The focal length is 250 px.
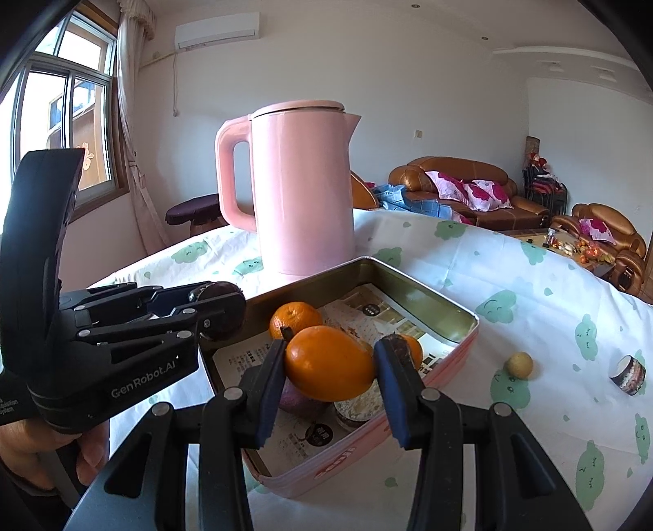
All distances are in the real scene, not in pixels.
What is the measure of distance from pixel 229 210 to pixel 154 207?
2.259 meters

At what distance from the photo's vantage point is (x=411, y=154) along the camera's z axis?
7.988 feet

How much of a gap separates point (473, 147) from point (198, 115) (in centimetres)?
322.5

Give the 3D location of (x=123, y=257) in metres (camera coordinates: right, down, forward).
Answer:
(-1.639, -0.194, 1.484)

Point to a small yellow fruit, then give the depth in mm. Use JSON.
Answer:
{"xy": [519, 364], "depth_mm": 166}

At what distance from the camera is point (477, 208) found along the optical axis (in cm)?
205.7

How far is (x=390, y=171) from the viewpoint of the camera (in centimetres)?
247.7

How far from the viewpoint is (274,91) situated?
5.823 ft

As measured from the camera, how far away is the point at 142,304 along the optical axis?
0.437 ft

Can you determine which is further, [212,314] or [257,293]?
[257,293]

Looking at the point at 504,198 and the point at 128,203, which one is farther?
the point at 504,198

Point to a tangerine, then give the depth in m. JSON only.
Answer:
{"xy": [294, 319], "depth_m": 0.204}

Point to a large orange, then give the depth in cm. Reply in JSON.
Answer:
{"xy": [329, 364], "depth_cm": 9.9}

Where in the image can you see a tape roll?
[629,374]

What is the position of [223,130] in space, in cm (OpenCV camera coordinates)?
(-14.2, -20.1, 26.8)

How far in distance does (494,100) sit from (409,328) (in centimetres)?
405.0

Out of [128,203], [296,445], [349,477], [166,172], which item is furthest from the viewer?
[166,172]

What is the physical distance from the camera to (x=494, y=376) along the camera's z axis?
17.8 centimetres

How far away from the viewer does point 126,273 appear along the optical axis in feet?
1.028

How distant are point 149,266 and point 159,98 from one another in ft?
7.679

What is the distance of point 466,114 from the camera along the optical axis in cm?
233.3
